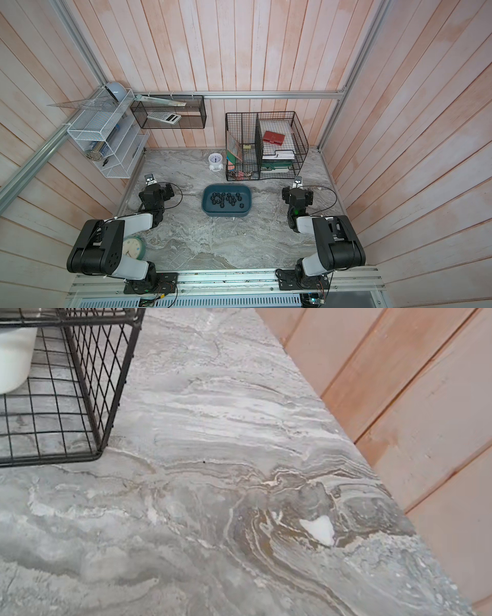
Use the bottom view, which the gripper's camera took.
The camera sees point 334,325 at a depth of 40.8 cm.
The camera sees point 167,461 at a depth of 24.9 cm.
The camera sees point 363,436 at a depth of 40.2 cm.
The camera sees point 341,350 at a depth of 40.7 cm.
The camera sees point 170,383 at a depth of 29.4 cm.
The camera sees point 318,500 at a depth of 28.3 cm.
